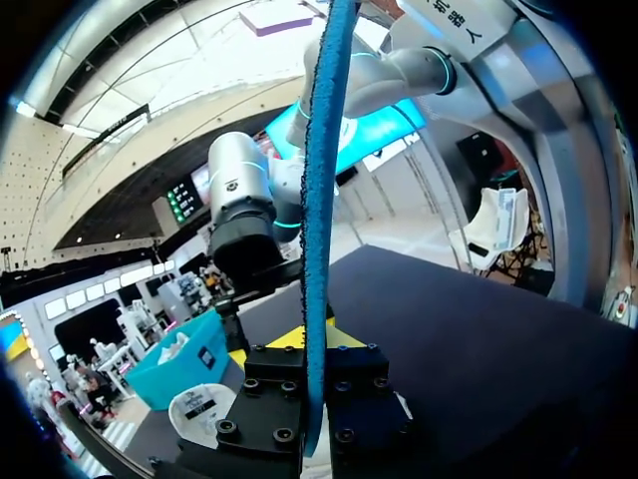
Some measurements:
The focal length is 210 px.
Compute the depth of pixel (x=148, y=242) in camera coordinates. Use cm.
~575.5 centimeters
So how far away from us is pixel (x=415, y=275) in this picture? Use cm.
~48.6 centimeters
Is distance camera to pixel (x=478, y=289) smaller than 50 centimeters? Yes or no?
yes
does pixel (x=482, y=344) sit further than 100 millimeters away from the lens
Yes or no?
yes
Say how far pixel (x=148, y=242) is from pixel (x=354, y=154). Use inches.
~303.2 inches
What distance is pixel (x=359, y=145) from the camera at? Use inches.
~51.4 inches
